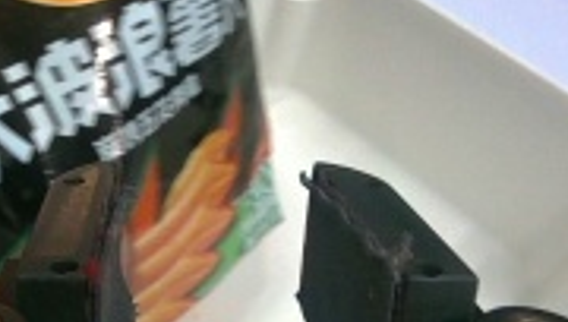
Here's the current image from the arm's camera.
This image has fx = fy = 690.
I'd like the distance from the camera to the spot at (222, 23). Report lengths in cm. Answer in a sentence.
The range from the camera to the spot at (222, 23) is 19.7 cm.
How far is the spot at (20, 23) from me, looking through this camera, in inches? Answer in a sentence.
The range from the camera to the spot at (20, 23) is 5.9 in.
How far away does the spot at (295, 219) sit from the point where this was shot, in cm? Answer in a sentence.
Along the camera's viewing axis, the spot at (295, 219) is 31.3 cm out.
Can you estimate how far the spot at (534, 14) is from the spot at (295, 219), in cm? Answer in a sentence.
The actual distance between the spot at (295, 219) and the spot at (534, 14) is close to 26.5 cm.
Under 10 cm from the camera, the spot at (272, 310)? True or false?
false
